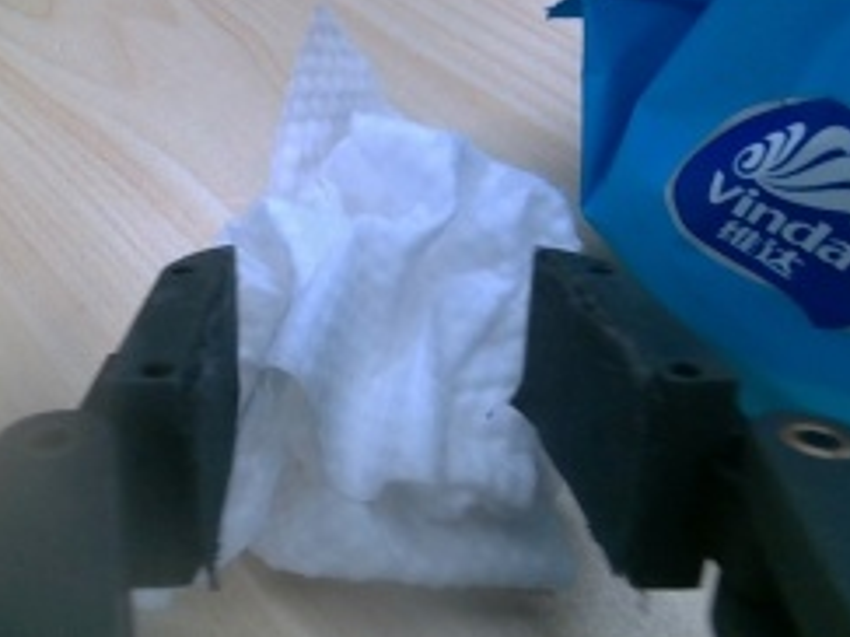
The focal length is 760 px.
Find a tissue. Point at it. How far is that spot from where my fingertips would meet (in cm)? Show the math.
Where the fingertips would meet: at (377, 305), depth ≈ 11.2 cm
Tissue: at (393, 484), depth ≈ 8.4 cm
Forward = object depth − fingertip depth = 8.4 − 11.2 = -2.8 cm
Right of the fingertips ≈ 0.0 cm
Down from the fingertips ≈ 1.8 cm
Straight-line distance = √(forward² + right² + down²) = √((-2.8)² + 0.0² + 1.8²) = 3.3 cm
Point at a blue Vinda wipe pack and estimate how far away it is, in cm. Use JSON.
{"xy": [820, 166], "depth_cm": 9.1}
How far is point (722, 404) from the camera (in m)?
0.07
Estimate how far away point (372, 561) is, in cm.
8.3
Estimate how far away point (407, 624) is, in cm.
10.9
